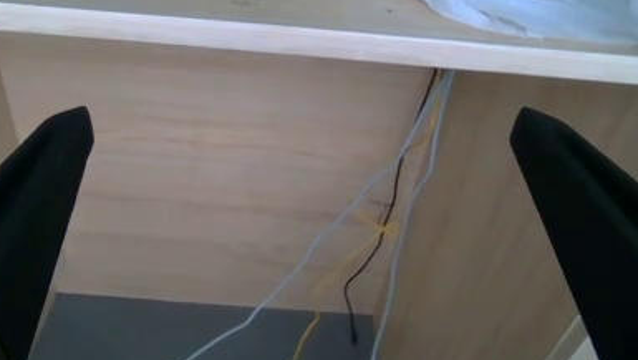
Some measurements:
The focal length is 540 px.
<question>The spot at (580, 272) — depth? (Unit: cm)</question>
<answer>11.0cm</answer>
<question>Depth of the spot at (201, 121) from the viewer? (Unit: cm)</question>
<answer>87.5cm</answer>
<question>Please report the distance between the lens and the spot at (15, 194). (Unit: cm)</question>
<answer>9.3cm</answer>
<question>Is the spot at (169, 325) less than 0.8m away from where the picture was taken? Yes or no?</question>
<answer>No</answer>
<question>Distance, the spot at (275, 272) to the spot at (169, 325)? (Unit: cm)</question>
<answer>25.3cm</answer>
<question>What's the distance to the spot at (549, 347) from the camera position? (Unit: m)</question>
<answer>0.563m</answer>
